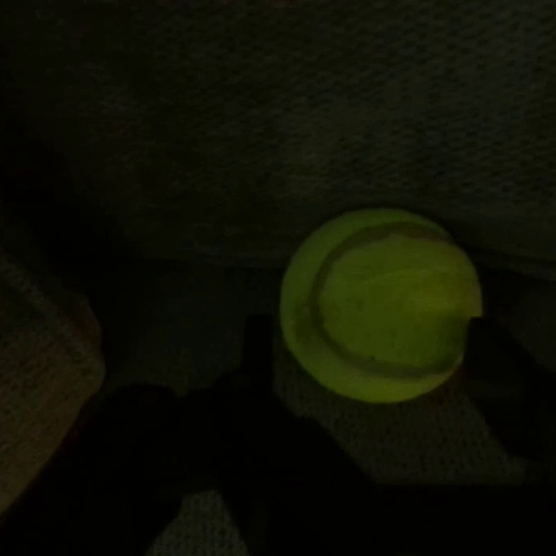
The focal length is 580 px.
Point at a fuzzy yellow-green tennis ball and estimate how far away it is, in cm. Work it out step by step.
Pixel: (381, 295)
Opposite edges: (341, 393), (416, 215)
Apparent span = sqrt((416 - 341)**2 + (393 - 215)**2) = 193 px
Physical span ~ 5.9 cm
Distance = focal length * physical span / apparent span = 580 * 5.9 / 193 = 17.7 cm
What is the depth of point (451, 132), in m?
0.163
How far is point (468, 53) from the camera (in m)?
0.146
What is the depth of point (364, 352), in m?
0.175
